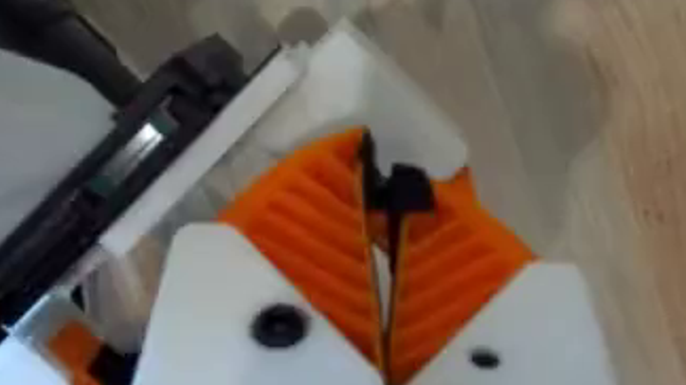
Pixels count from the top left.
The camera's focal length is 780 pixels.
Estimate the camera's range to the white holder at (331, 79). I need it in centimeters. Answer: That's 20.8 centimeters.
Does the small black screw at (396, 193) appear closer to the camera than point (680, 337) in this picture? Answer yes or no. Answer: yes
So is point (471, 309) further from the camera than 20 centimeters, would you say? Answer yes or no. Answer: no
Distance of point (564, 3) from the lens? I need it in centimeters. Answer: It's roughly 36.1 centimeters from the lens.
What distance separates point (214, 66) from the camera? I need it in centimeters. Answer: Its depth is about 22.3 centimeters.
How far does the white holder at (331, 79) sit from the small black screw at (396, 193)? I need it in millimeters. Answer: About 47 millimeters.
